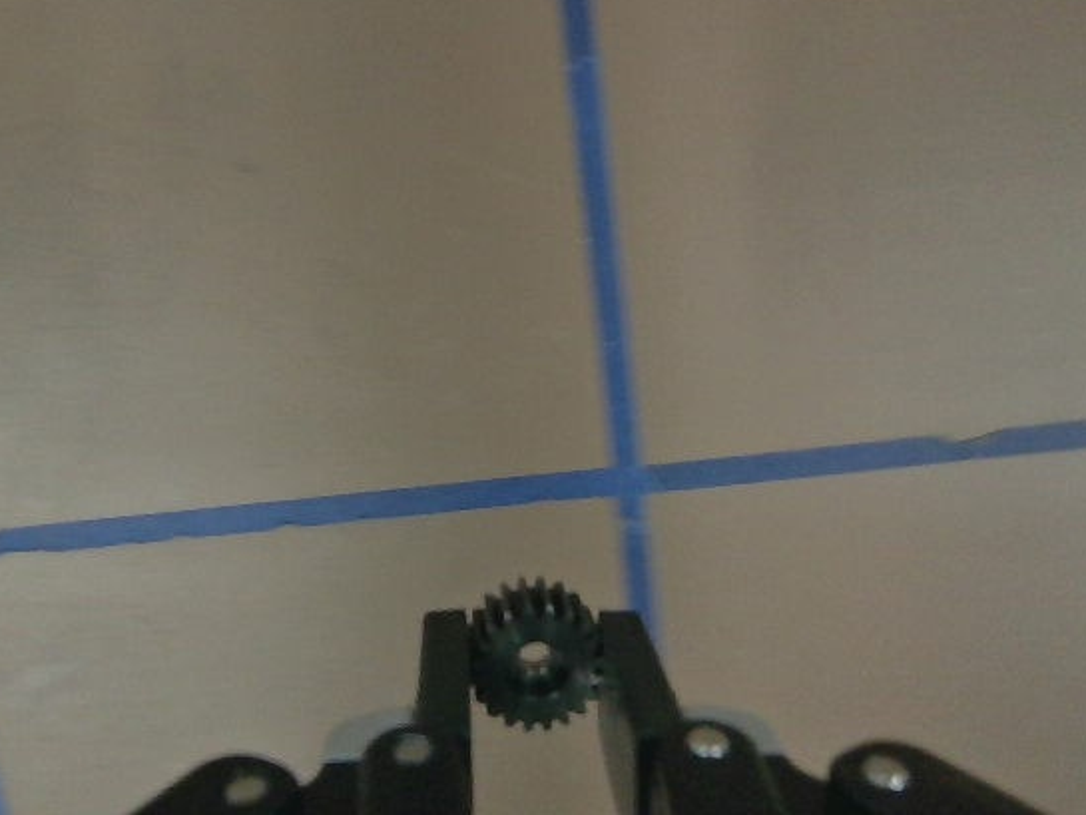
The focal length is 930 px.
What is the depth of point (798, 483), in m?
0.311
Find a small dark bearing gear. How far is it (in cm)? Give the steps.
Pixel: (533, 634)
Edge pixels: (532, 585), (539, 724)
Size in pixels = sqrt((539 - 532)^2 + (724 - 585)^2) = 139 px
Physical size ≈ 2.3 cm
Distance = focal length * physical size / size in pixels = 930 * 2.3 / 139 = 15.4 cm
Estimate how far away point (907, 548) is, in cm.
31.5
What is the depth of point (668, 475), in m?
0.310
